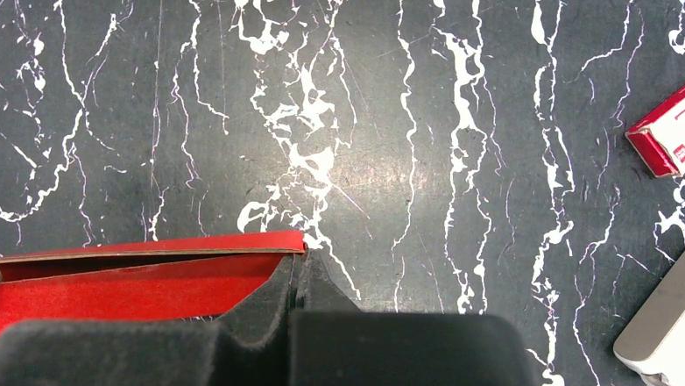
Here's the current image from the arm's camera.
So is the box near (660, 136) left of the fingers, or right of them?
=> Right.
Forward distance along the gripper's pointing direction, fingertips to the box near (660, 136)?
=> 106 mm.
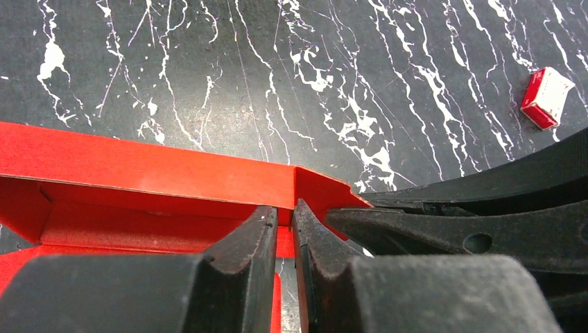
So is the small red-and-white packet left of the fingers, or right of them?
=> Right.
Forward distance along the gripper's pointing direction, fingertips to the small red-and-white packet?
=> 207 mm.
